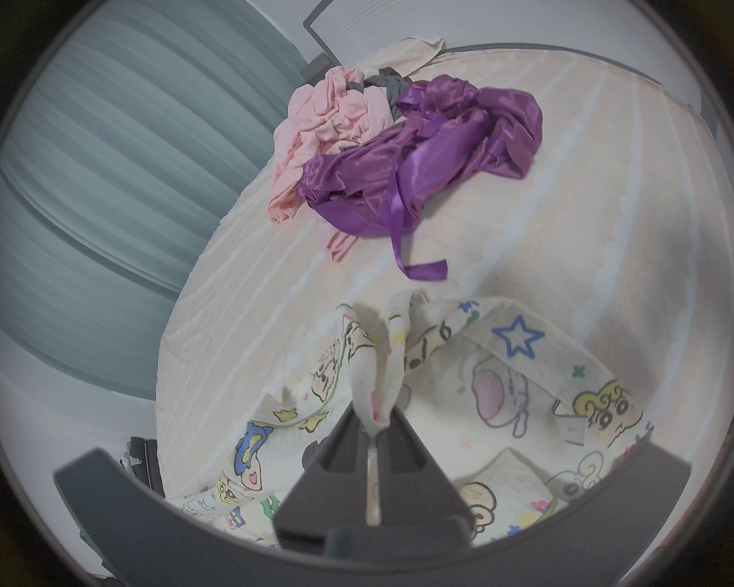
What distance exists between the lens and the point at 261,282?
29.5 centimetres

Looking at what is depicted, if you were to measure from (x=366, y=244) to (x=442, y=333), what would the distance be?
121 mm

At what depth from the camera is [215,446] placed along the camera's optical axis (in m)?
0.219

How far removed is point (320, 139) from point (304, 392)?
1.207 ft

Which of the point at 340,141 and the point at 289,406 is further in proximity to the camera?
the point at 340,141

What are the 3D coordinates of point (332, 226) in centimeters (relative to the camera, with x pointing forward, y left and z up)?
(21.5, 3.9, 7.6)

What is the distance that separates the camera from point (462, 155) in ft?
0.458

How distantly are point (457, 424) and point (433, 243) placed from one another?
13.4cm

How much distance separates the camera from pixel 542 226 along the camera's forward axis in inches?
4.45

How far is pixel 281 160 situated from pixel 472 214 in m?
0.321

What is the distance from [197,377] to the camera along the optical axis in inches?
13.19

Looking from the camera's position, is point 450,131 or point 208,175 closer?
point 450,131

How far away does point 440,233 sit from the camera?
0.159 metres

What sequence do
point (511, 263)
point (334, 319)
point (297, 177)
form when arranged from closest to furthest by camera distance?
point (511, 263)
point (334, 319)
point (297, 177)

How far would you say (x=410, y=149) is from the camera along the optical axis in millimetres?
163

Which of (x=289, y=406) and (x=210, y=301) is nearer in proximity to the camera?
(x=289, y=406)

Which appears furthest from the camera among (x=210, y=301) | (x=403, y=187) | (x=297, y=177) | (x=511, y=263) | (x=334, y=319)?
(x=210, y=301)

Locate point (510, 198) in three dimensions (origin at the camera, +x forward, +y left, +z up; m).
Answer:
(0.134, -0.121, 0.080)

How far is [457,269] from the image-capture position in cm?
14.0

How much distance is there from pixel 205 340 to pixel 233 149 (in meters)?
1.169

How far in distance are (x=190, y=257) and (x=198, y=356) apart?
1.119 meters

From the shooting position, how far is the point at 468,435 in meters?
0.091

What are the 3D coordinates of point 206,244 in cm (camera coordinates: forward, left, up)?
(106.9, 106.6, 33.2)
